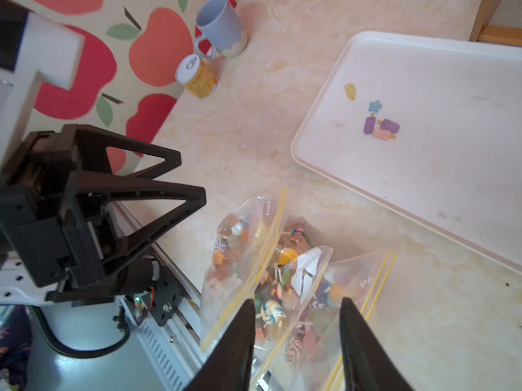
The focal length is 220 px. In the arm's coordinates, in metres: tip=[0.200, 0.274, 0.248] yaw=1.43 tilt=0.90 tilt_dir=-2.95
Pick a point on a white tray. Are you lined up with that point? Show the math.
White tray: at (494, 168)
Spot straight below the gripper: (364, 288)
Gap right in the image ≈ 0.176 m
Gap up in the image ≈ 0.136 m
Image right, in the arm's axes = (cos(yaw), sin(yaw)) = (cos(1.43), sin(1.43)) = (0.140, 0.990)
Image up, in the arm's axes = (-sin(yaw), cos(yaw)) = (-0.990, 0.140)
Move = gap right × image right + gap up × image up = 0.176 × (0.140, 0.990) + 0.136 × (-0.990, 0.140) = (-0.110, 0.193) m
New position = tip + move = (0.200, 0.274) + (-0.110, 0.193) = (0.090, 0.467) m
Distance to move = √((-0.110)² + 0.193²) = 0.222 m
Lined up (within 0.02 m)? 0.222 ≥ 0.02, so no
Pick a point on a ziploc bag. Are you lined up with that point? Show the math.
Ziploc bag: at (243, 229)
Spot straight below the gripper: (364, 288)
Gap right in the image ≈ -0.142 m
Gap up in the image ≈ 0.069 m
Image right, in the arm's axes = (cos(yaw), sin(yaw)) = (cos(1.43), sin(1.43)) = (0.140, 0.990)
Image up, in the arm's axes = (-sin(yaw), cos(yaw)) = (-0.990, 0.140)
Move = gap right × image right + gap up × image up = -0.142 × (0.140, 0.990) + 0.069 × (-0.990, 0.140) = (-0.088, -0.131) m
New position = tip + move = (0.200, 0.274) + (-0.088, -0.131) = (0.112, 0.143) m
Distance to move = √((-0.088)² + (-0.131)²) = 0.158 m
Lined up (within 0.02 m)? 0.158 ≥ 0.02, so no
